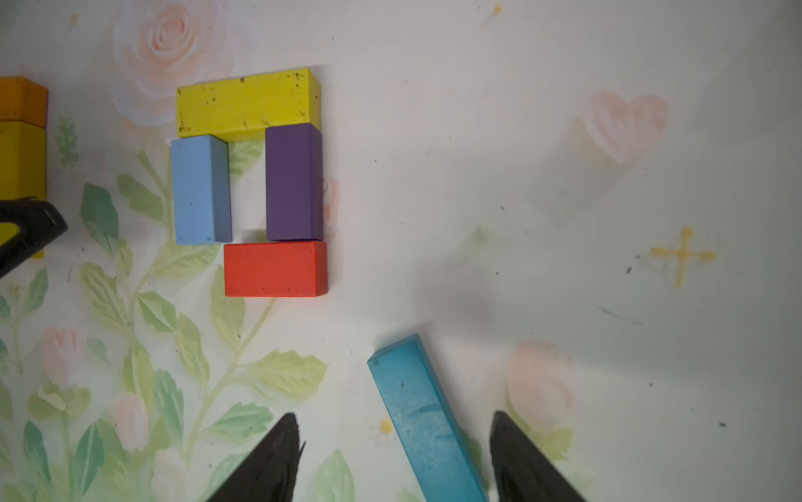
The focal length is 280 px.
The longer blue block near (423, 417) — how far ahead of the fingertips along the approach axis? A rough figure will do. Answer in a sentence.
In the gripper's forward direction, the gap from the tips to the longer blue block near (423, 417) measures 3 cm.
